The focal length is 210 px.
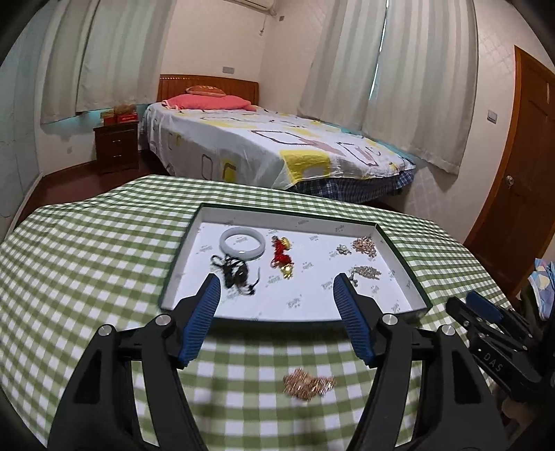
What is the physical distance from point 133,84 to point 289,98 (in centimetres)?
176.9

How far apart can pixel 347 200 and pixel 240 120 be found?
729mm

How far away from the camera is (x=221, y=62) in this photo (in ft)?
6.60

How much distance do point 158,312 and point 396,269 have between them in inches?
13.60

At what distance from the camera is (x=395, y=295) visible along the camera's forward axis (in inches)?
10.73

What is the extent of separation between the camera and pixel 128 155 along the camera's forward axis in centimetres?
159.1

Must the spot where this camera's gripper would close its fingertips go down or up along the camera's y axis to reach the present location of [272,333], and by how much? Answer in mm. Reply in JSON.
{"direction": "down", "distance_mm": 79}

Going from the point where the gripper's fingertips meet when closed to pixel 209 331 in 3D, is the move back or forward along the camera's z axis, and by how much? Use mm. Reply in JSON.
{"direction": "forward", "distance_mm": 61}

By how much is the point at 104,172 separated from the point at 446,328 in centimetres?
227.3

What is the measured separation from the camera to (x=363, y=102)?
1550 millimetres

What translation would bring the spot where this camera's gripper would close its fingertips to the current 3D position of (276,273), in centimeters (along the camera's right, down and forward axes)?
(-0.1, 3.1, 14.9)

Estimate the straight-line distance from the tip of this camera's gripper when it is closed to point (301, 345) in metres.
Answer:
0.12

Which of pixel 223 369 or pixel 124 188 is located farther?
pixel 124 188

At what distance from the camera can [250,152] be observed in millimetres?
629

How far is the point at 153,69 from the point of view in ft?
4.81

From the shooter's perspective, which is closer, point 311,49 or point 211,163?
point 211,163

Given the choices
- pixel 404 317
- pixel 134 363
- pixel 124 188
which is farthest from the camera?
pixel 124 188

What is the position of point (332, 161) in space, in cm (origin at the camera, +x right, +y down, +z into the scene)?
(18.8, -21.4, 69.2)

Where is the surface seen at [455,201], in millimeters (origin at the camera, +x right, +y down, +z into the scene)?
(1408, -182, 1249)

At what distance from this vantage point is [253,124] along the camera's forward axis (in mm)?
997

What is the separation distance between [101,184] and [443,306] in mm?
2134

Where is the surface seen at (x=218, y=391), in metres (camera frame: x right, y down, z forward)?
(-0.051, 0.146, 0.140)

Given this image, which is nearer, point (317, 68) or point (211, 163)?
point (211, 163)

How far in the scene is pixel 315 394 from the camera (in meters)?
0.15

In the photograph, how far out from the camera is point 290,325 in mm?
187

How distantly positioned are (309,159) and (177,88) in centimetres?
210.6

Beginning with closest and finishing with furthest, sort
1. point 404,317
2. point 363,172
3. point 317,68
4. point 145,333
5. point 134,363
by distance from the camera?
point 145,333, point 134,363, point 404,317, point 363,172, point 317,68
